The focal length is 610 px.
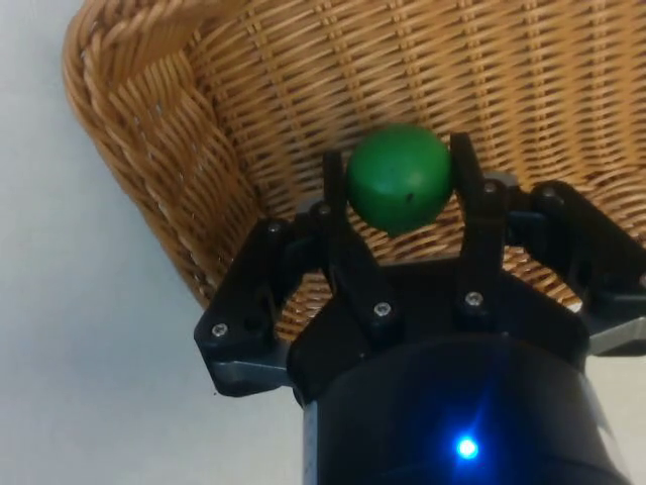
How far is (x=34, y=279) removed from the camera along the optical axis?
0.337 meters

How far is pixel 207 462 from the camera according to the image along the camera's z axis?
17.30 inches

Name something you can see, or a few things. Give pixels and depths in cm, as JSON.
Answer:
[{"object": "ball", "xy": [398, 178], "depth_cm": 20.9}]

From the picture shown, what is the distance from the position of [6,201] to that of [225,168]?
0.392 ft

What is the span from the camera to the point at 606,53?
260 mm

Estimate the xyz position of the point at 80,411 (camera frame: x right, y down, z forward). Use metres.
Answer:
(-0.159, 0.103, 0.402)

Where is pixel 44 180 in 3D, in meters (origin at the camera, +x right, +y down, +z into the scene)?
(-0.136, -0.036, 0.301)

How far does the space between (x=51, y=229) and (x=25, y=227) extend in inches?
0.51

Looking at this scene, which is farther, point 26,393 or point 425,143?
point 26,393

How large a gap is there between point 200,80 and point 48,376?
227 millimetres

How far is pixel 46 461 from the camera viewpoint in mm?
432

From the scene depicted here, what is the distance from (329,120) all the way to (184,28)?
0.238 ft

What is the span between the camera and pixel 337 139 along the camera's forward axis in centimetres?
27.7

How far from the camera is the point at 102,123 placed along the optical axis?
0.214 m

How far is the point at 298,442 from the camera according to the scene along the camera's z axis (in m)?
0.429

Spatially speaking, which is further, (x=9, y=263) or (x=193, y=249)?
(x=9, y=263)

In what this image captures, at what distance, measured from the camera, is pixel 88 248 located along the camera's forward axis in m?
0.326
